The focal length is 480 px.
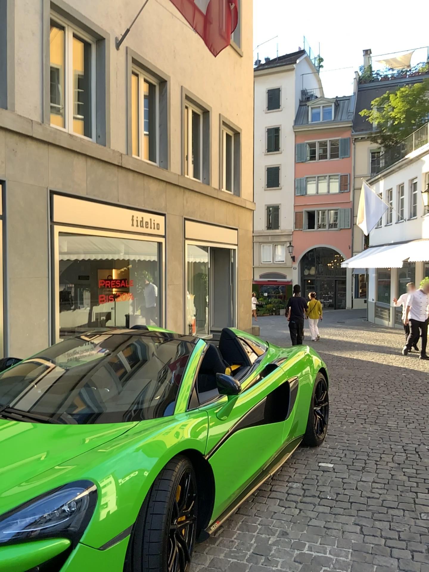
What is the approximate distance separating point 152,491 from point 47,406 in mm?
786

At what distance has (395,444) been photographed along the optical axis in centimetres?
444

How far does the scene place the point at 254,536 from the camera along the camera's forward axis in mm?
2744

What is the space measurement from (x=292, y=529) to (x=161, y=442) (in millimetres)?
1222

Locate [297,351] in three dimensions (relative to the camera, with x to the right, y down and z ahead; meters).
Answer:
(0.75, 0.64, 4.27)

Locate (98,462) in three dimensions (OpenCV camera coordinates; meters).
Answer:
(-0.47, 0.75, 1.96)

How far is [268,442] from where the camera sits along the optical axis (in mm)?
3287

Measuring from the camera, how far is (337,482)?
3.52m

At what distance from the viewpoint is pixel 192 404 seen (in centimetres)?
266

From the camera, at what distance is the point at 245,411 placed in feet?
9.91

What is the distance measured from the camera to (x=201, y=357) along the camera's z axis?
289 centimetres

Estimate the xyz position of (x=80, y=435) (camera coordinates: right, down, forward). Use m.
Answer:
(-0.61, 0.71, 2.17)

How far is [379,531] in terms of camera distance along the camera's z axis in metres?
2.78

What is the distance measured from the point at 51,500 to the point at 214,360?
4.31 feet

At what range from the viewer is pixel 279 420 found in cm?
358

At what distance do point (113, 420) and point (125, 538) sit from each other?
594 mm
